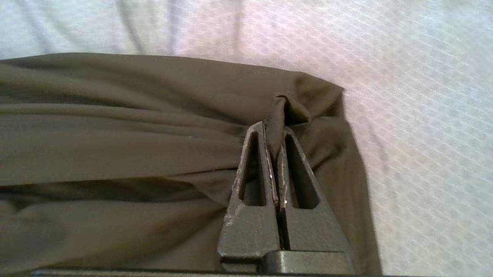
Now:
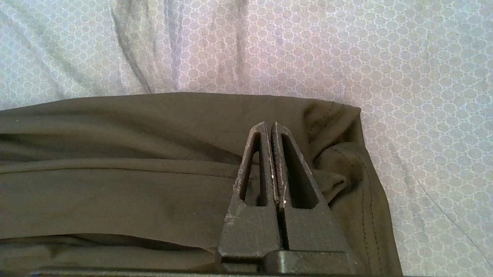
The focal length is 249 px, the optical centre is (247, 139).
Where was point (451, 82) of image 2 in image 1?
[419, 74]
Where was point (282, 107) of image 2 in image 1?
[273, 75]
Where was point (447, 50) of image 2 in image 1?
[418, 48]
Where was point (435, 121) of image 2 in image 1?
[406, 107]
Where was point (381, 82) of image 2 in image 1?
[361, 69]
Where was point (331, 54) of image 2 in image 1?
[320, 41]
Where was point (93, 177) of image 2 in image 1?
[76, 124]
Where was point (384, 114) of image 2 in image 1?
[363, 97]
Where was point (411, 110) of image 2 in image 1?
[386, 95]
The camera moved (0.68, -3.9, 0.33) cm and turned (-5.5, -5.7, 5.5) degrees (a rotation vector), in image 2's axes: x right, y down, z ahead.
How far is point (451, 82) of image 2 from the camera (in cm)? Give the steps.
Match in image 1: (419, 74)
Lens distortion: small
Corrected for the turn = (419, 74) rotated by (5.5, 5.7, -5.5) degrees = (456, 22)
Parallax in y = 22 - 82 = -60 px
Pixels from centre = 22 - 139 = -117 px
Depth = (focal length · move down - pixels from centre · move ahead) / parallax = (249 · (-3.9) - (-117) · 0.33) / (-60) = (-971.1 - (-38.61)) / (-60) = -932.49 / (-60) = 15.5 cm
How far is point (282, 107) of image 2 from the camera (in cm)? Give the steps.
Match in image 1: (273, 75)
Lens distortion: small
Corrected for the turn = (273, 75) rotated by (5.5, 5.7, -5.5) degrees = (292, 44)
Parallax in y = 44 - 107 = -63 px
Pixels from centre = 44 - 139 = -95 px
Depth = (focal length · move down - pixels from centre · move ahead) / parallax = (249 · (-3.9) - (-95) · 0.33) / (-63) = (-971.1 - (-31.35)) / (-63) = -939.75 / (-63) = 14.9 cm
